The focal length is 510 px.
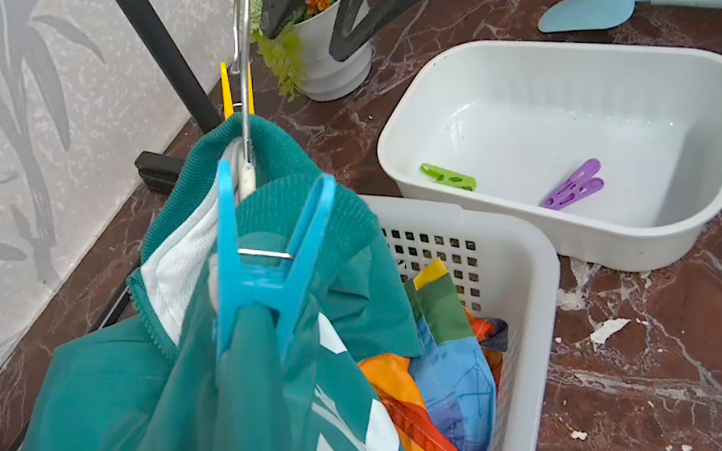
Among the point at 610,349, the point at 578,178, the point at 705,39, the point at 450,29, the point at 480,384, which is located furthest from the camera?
the point at 450,29

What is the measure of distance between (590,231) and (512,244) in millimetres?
71

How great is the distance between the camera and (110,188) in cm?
65.9

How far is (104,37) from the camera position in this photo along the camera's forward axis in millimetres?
613

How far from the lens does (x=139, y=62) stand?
66.2cm

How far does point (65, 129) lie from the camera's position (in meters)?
0.591

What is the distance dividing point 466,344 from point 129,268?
42.3 cm

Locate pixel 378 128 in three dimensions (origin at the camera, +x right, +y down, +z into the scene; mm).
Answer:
(15, -100, 579)

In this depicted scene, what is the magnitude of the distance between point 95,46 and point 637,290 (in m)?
0.622

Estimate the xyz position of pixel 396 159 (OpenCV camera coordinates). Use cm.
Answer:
(2.9, -5.6, 48.4)

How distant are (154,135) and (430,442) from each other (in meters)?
0.599

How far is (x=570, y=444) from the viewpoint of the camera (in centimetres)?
35.8

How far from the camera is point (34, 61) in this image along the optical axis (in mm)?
545

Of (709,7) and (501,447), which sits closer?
(501,447)

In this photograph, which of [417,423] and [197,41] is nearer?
[417,423]

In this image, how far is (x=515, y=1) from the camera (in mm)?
630

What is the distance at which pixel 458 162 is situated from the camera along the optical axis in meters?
0.512

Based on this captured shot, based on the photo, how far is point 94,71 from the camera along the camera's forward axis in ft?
1.999

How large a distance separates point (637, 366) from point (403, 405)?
0.193 metres

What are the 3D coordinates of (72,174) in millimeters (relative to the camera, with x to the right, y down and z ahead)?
(-372, -62, 609)

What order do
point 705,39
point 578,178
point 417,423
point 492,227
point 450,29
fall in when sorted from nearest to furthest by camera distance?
point 417,423 → point 492,227 → point 578,178 → point 705,39 → point 450,29

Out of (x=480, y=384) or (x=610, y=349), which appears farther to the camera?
(x=610, y=349)

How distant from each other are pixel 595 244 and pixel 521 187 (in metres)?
0.100
